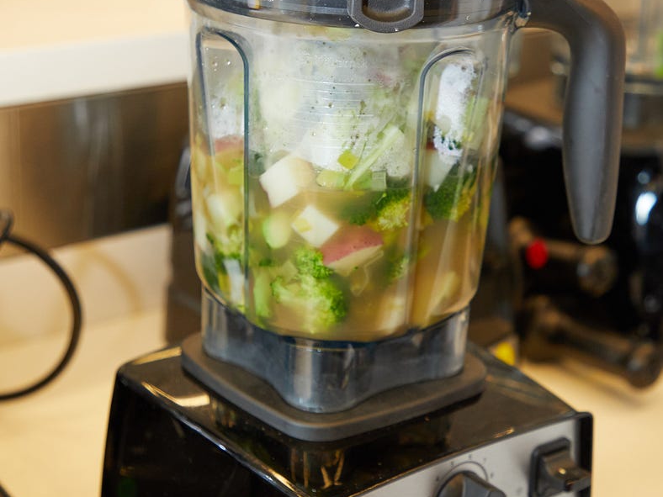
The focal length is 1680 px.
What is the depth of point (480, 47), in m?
0.816
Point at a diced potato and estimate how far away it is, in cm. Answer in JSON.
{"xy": [286, 179], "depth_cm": 80.3}
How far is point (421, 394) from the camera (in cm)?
86.4
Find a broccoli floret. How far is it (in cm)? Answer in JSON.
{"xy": [311, 292], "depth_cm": 81.9}
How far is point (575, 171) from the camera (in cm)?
84.9
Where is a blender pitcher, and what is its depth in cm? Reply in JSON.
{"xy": [363, 113], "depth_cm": 78.7}
